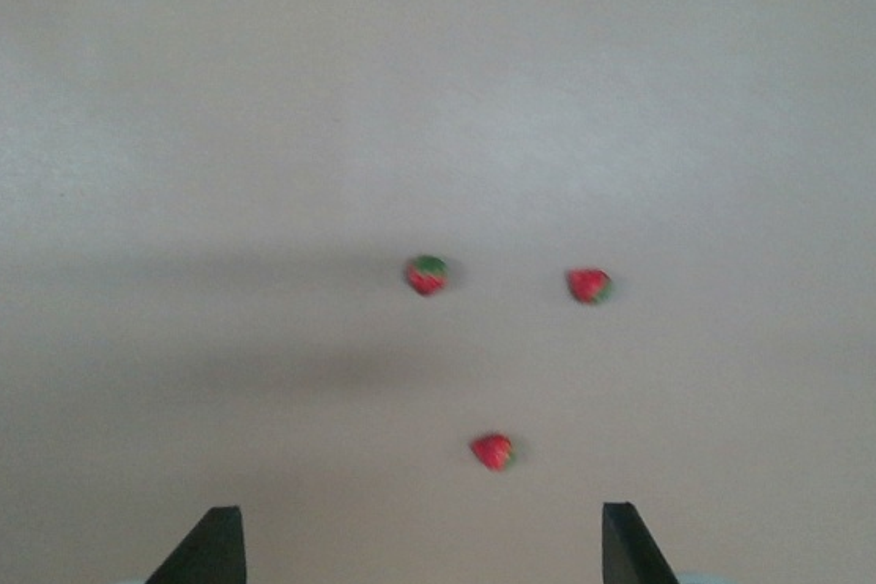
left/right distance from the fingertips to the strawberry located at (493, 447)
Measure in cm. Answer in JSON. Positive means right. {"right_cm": 4.1}
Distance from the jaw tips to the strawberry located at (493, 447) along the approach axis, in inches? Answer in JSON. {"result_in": 14.8}
